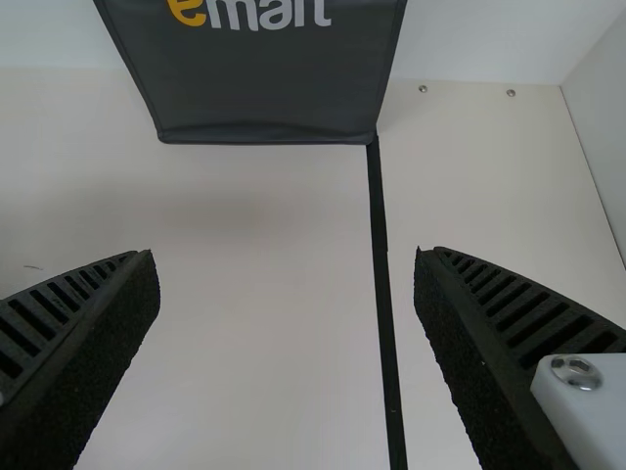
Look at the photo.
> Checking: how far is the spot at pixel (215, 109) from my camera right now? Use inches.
18.5 in.
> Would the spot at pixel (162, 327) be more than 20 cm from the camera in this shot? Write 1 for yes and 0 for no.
1
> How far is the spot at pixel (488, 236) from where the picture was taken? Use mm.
489 mm.
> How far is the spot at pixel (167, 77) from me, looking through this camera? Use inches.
16.8 in.
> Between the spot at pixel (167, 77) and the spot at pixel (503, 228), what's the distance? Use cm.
44.7 cm.
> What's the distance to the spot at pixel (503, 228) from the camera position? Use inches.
19.5 in.
